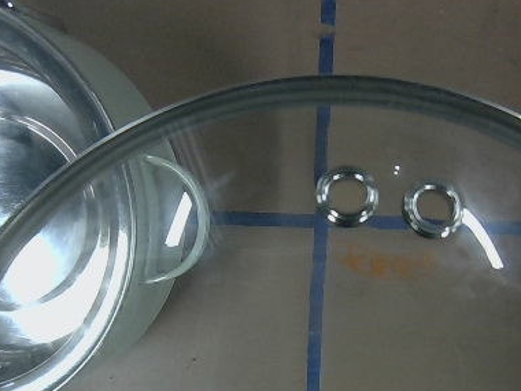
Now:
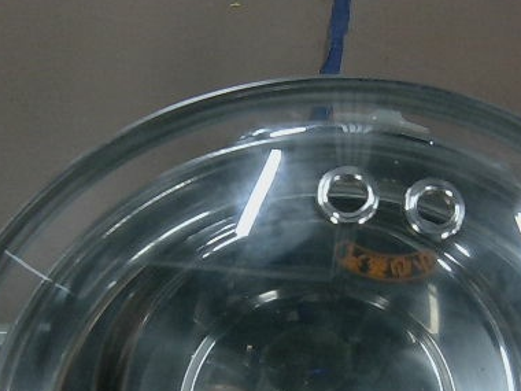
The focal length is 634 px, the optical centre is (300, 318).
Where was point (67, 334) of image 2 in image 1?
out of view
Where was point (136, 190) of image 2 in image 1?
out of view
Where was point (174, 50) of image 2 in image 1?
out of view
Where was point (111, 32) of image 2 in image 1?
out of view
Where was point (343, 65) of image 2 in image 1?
out of view
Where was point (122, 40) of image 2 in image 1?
out of view
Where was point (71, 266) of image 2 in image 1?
out of view
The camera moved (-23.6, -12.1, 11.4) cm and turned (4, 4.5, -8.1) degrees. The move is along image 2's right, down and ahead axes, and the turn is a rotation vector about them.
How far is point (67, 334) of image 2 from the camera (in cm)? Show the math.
In image 1: out of view, so can't triangulate
Estimated depth ≈ 22.3 cm
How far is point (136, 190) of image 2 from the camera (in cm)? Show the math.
In image 1: out of view, so can't triangulate
Estimated depth ≈ 21.0 cm
